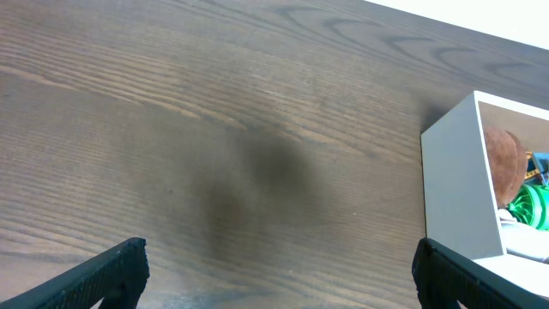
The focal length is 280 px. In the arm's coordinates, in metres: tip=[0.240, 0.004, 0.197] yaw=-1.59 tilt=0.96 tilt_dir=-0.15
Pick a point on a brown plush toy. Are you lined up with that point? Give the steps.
Brown plush toy: at (508, 160)
Where the gripper would land if it went straight down: (237, 287)
Error right in the picture ≈ 0.278 m
Error up in the picture ≈ 0.123 m
Picture right, in the arm's axes = (cos(yaw), sin(yaw)) = (cos(-1.59), sin(-1.59)) = (-0.019, -1.000)
Picture up, in the arm's axes = (-sin(yaw), cos(yaw)) = (1.000, -0.019)
Move = error right * picture right + error up * picture up = 0.278 * (-0.019, -1.000) + 0.123 * (1.000, -0.019) = (0.118, -0.280) m
New position = tip + move = (0.240, 0.004) + (0.118, -0.280) = (0.358, -0.276) m
Distance to move = sqrt(0.118^2 + (-0.280)^2) = 0.304 m
Lined up (within 0.02 m)? 0.304 >= 0.02, so no
